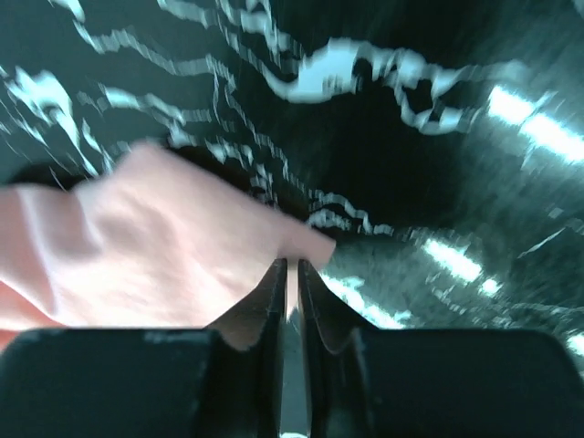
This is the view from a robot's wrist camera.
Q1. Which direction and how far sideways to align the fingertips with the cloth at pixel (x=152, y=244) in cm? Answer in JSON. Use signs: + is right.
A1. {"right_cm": -6.5}

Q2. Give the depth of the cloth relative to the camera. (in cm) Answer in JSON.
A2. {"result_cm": 16.7}

